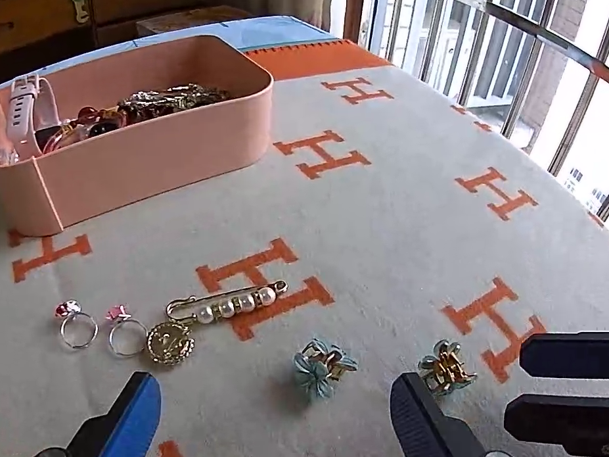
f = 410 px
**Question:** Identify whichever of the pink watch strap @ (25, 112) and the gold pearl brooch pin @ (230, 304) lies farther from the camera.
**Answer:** the pink watch strap

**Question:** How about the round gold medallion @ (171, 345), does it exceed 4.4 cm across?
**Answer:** no

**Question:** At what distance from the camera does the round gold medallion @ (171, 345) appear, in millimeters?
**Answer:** 156 mm

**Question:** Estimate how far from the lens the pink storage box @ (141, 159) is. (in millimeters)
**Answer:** 197 mm

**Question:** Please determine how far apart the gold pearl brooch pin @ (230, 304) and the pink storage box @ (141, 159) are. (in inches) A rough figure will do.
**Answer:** 4 in

